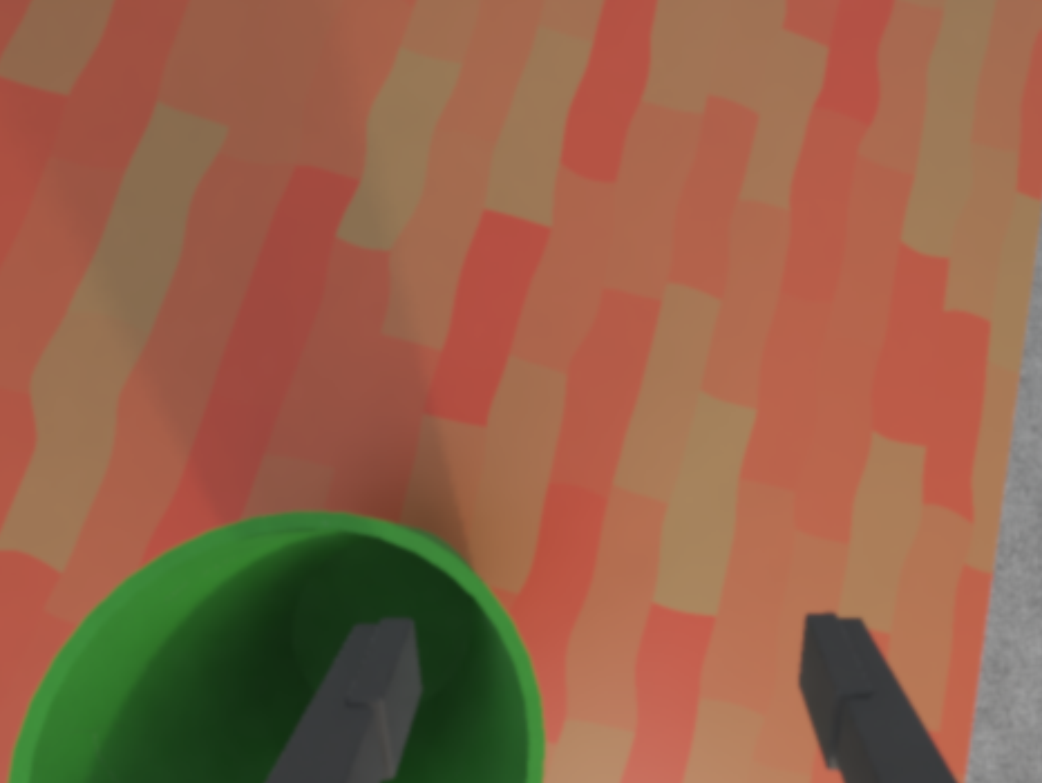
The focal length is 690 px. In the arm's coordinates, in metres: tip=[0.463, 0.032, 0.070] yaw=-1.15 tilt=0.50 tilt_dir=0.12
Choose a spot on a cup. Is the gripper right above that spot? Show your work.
Cup: pixel (229, 696)
Where the gripper would land: (556, 559)
Error right in the picture ≈ -0.085 m
Error up in the picture ≈ -0.023 m
Picture right, in the arm's axes = (cos(yaw), sin(yaw)) = (cos(-1.15), sin(-1.15)) = (0.408, -0.913)
Picture up, in the arm's axes = (-sin(yaw), cos(yaw)) = (0.913, 0.408)
Move = error right × picture right + error up × picture up = -0.085 × (0.408, -0.913) + (-0.023) × (0.913, 0.408) = (-0.056, 0.068) m
New position = tip + move = (0.463, 0.032) + (-0.056, 0.068) = (0.407, 0.100) m
Distance to move = √((-0.056)² + 0.068²) = 0.088 m
Lined up (within 0.02 m)? 0.088 ≥ 0.02, so no
